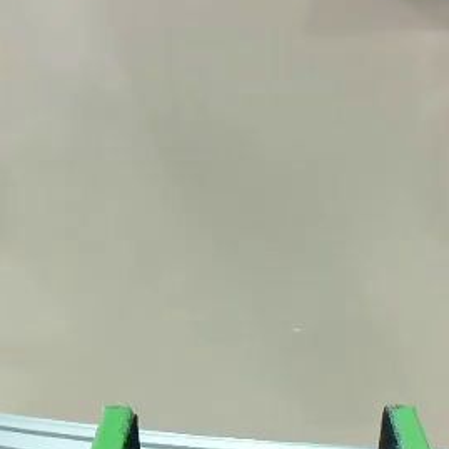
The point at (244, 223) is 0mm above the table.
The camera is 502mm above the table.
